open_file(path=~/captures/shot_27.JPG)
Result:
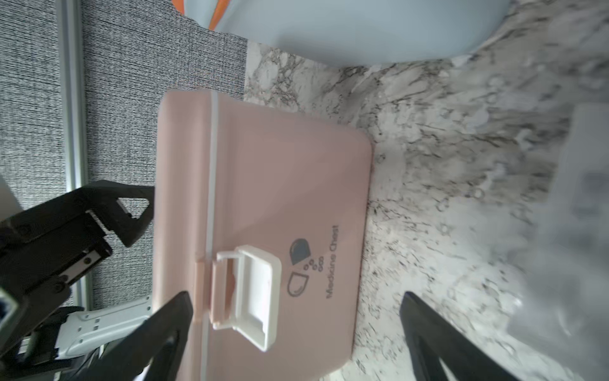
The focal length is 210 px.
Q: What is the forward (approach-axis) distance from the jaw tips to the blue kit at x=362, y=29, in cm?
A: 7.7
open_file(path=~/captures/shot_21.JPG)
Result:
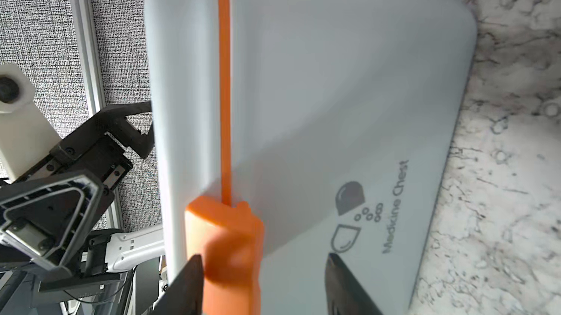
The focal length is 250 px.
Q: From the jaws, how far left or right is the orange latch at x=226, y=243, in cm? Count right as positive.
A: -1.4
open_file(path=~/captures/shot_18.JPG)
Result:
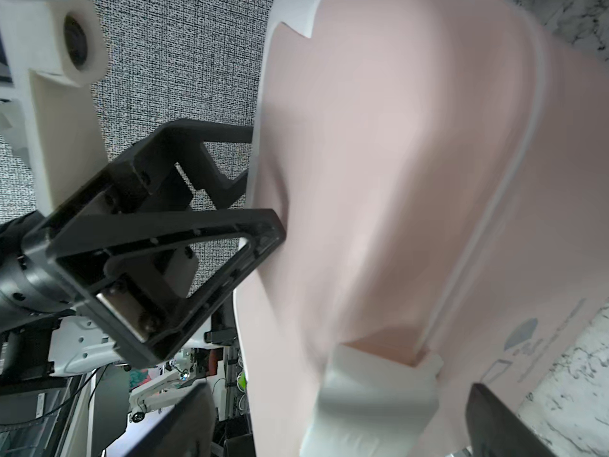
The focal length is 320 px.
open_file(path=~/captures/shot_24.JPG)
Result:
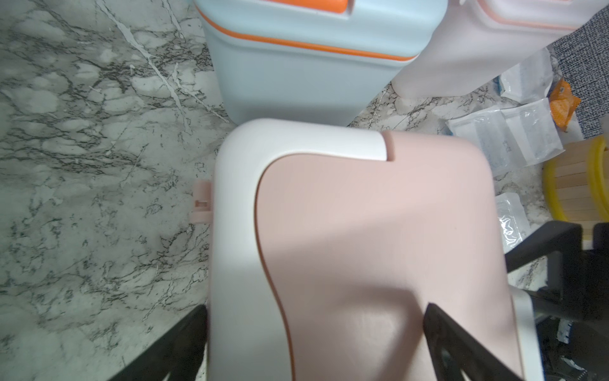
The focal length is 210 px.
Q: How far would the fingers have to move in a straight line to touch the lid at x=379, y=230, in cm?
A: 4.6
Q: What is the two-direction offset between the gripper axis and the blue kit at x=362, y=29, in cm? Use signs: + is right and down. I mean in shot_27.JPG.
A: 3.5, -10.6
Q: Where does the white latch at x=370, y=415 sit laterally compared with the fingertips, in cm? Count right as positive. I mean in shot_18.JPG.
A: 0.8
